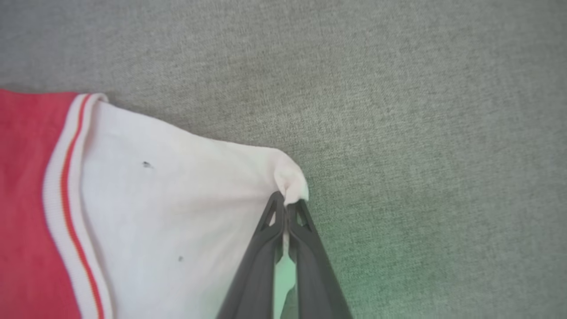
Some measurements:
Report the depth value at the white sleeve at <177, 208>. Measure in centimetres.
10
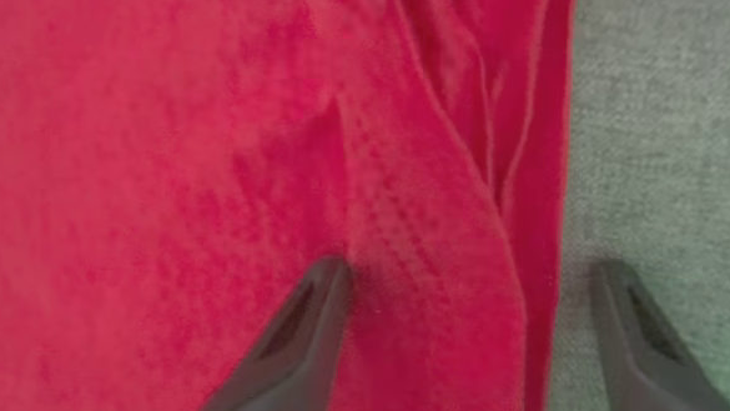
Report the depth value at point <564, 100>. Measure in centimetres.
8
